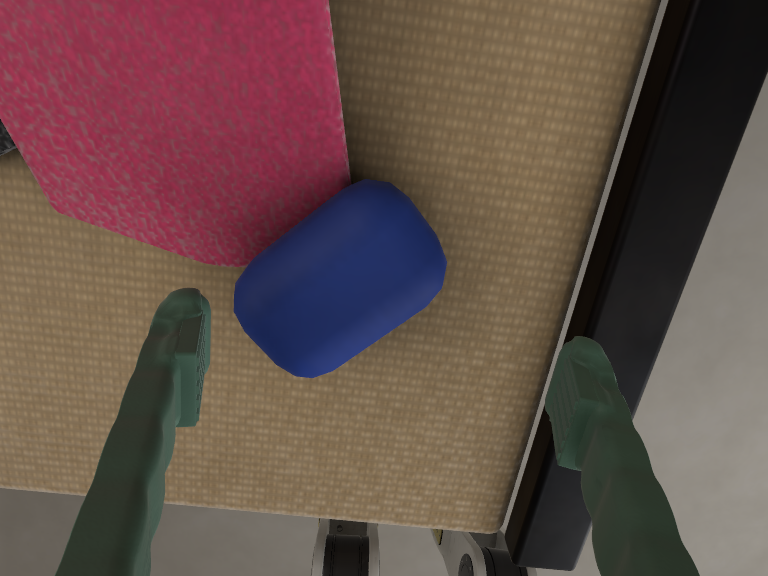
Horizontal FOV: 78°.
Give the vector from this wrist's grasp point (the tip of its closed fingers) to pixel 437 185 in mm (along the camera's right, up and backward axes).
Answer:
(24, 71, -43)

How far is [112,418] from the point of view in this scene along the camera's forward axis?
259 mm

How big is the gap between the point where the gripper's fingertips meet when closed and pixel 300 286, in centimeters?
4.1

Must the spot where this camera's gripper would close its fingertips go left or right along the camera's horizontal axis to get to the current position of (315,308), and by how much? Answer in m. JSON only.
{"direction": "left", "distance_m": 0.027}

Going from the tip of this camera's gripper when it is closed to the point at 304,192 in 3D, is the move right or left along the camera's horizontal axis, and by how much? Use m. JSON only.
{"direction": "left", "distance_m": 0.034}

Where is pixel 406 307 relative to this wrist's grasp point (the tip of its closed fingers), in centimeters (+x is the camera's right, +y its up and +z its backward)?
(0.9, 1.6, -1.2)

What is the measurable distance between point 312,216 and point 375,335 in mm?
55

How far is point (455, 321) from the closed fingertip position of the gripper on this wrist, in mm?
76

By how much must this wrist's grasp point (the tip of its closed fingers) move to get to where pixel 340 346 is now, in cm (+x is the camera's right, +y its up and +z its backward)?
(-1.8, -0.1, -1.7)

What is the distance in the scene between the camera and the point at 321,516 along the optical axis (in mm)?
287

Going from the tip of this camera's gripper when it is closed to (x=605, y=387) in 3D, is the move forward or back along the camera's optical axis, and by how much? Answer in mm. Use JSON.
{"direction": "back", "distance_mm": 24}

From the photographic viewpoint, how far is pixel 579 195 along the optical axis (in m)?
0.221

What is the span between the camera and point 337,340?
190 millimetres

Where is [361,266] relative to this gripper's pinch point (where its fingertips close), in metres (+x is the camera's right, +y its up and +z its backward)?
(-0.009, 0.031, -0.003)

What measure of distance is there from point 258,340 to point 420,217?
8.4cm

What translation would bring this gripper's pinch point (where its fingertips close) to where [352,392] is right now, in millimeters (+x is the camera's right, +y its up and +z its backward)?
(-17, -33, -81)

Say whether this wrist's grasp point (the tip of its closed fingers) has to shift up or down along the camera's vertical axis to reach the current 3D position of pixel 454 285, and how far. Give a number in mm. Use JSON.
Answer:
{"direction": "up", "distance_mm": 25}

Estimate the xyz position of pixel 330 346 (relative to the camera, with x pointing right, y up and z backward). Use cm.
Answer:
(-2.2, -2.4, -19.1)

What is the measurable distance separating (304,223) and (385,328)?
5.4 centimetres

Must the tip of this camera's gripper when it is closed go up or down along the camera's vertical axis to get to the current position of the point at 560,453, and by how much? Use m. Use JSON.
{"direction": "down", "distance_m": 0.028}
